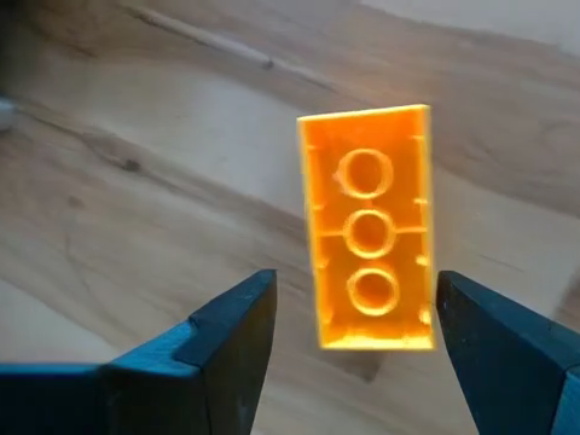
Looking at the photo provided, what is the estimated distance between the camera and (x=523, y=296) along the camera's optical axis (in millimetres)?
116

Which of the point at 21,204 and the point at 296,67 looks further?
the point at 21,204

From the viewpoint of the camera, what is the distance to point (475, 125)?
4.39 inches

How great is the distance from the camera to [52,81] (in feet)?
0.498

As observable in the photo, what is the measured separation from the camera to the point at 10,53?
0.155m

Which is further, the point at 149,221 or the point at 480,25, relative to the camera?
the point at 149,221

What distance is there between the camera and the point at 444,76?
4.40 inches

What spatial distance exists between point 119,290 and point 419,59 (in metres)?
0.138

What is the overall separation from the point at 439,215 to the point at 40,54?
0.153 meters

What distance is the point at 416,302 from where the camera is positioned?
3.92 inches

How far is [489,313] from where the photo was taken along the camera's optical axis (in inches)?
2.95

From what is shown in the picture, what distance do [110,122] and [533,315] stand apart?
0.146 meters

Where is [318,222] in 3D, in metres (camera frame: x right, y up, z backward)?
(0.008, -0.001, -0.101)

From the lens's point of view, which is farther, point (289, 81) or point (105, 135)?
point (105, 135)

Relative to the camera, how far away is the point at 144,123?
0.144 m

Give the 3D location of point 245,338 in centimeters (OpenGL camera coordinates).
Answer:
(-0.8, -2.4, -7.7)

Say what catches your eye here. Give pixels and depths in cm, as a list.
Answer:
- yellow-orange block (369,230): 10.0 cm

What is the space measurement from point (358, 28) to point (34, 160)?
0.131m
